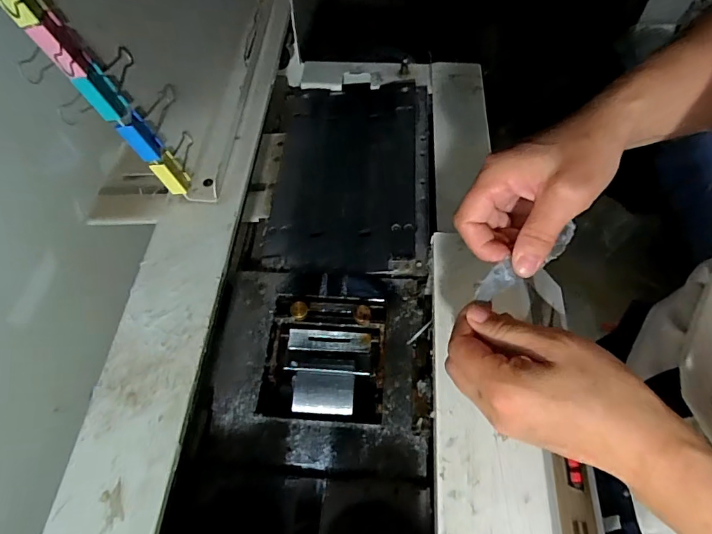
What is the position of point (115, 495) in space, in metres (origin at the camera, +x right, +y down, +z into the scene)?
(-0.169, 0.161, 0.322)

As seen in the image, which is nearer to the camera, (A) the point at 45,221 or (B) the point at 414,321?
(B) the point at 414,321

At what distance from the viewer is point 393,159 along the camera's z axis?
24.78 inches

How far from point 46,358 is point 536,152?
0.775 meters

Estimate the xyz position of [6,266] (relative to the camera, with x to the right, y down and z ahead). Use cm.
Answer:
(-51.4, -0.2, 66.9)

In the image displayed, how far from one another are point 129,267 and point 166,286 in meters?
0.443

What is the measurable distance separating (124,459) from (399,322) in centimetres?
28.4

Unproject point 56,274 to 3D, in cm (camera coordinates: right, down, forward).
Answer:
(-47.2, 1.1, 71.9)

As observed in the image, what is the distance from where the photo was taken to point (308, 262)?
0.545 meters

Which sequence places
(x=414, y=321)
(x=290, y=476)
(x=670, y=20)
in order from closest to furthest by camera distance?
1. (x=290, y=476)
2. (x=414, y=321)
3. (x=670, y=20)

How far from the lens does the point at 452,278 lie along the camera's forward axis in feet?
1.310

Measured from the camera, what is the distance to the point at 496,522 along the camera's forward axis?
0.306 m

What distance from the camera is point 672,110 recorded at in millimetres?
290

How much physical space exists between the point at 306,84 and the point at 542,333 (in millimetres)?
599

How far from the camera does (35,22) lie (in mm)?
302

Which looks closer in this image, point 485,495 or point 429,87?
point 485,495

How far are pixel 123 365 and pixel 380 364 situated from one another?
24.2cm

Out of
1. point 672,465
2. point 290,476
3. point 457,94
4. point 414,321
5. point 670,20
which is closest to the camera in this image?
point 672,465

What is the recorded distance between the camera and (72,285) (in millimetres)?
737

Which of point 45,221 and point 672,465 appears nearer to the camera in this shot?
point 672,465

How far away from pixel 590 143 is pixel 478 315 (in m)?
0.125

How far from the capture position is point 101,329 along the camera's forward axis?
773 mm

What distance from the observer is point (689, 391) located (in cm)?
28.2
